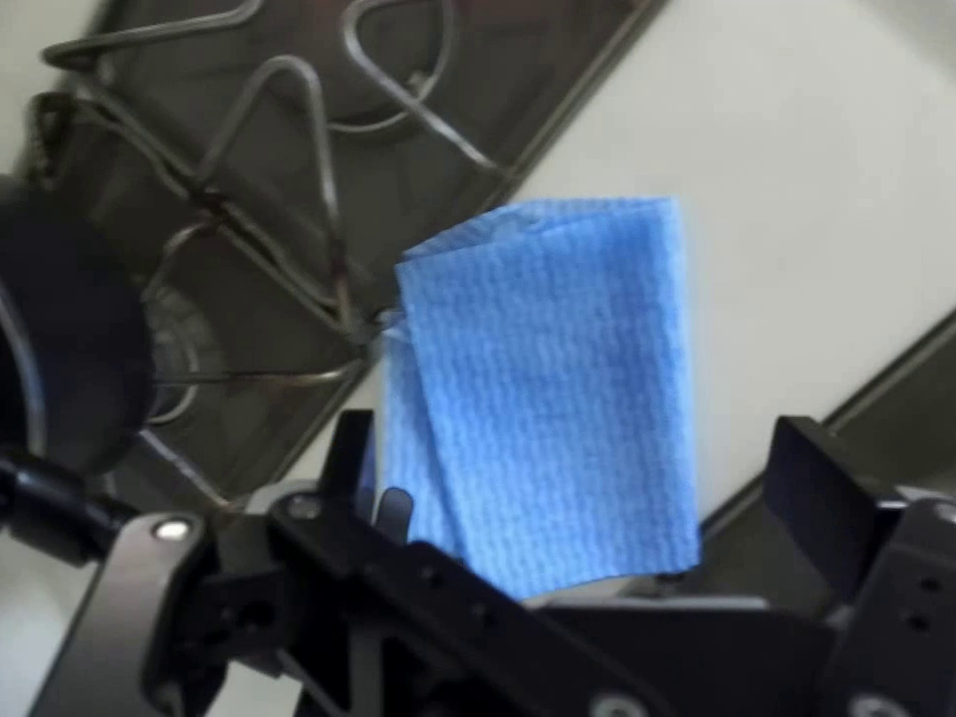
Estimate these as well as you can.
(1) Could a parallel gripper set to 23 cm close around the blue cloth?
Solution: yes
